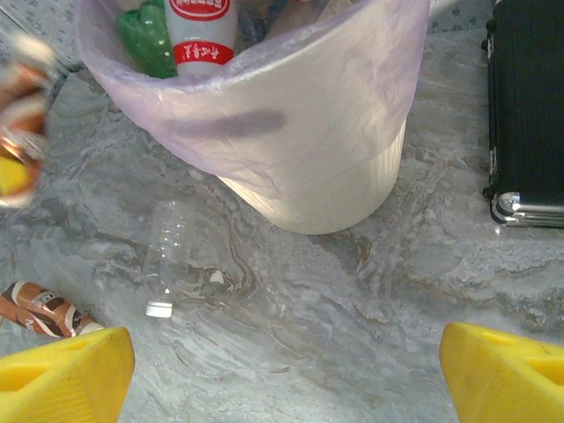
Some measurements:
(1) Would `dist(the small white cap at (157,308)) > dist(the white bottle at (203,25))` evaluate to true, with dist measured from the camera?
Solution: Yes
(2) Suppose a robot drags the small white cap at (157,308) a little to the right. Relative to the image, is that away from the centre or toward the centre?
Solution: Toward the centre
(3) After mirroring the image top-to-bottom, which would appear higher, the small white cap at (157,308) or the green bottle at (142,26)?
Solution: The small white cap
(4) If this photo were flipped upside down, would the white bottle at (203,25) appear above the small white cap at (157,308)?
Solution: No
